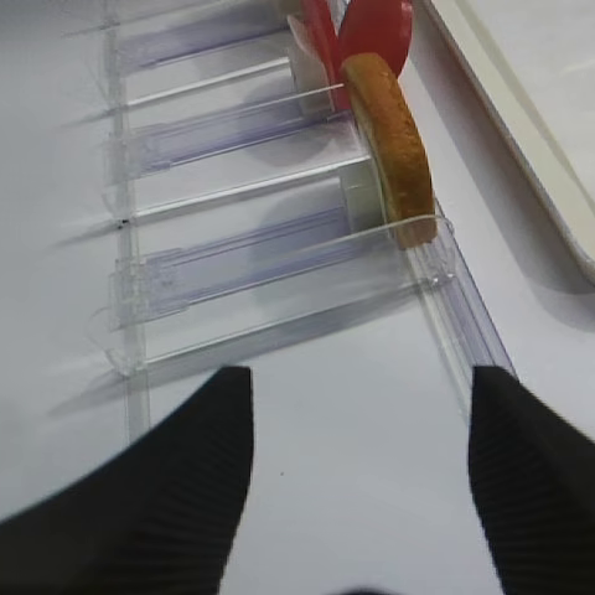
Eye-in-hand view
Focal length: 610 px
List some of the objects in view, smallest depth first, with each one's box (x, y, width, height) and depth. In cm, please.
- round golden bun: [342, 53, 94, 194]; 26.5 cm
- red plastic object: [301, 0, 49, 109]; 34.6 cm
- red plastic object: [338, 0, 75, 76]; 36.1 cm
- clear acrylic rack: [92, 0, 420, 395]; 37.0 cm

